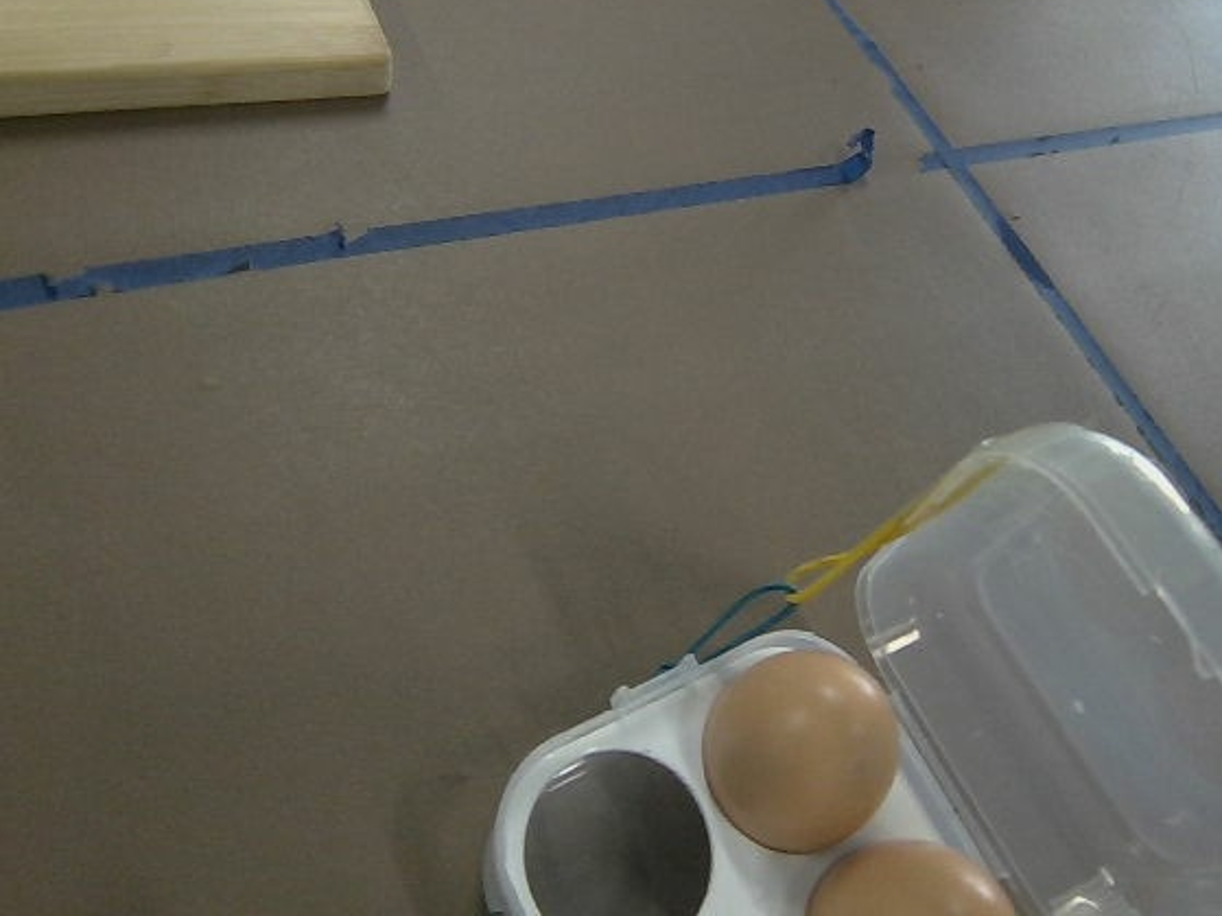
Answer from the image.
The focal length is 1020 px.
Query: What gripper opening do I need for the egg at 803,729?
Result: 4.5 cm
